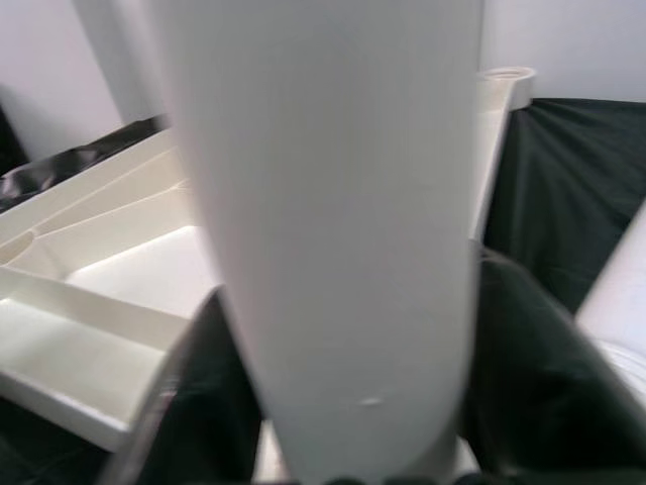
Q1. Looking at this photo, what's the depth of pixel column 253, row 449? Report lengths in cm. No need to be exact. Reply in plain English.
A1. Relative to the camera, pixel column 253, row 449 sits at a depth of 7 cm.

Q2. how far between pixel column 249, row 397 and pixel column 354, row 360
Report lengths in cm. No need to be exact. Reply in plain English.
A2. The distance from pixel column 249, row 397 to pixel column 354, row 360 is 2 cm.

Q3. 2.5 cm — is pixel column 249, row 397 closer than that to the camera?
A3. no

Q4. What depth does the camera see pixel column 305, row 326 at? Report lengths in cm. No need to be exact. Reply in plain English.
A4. The camera is separated from pixel column 305, row 326 by 5 cm.

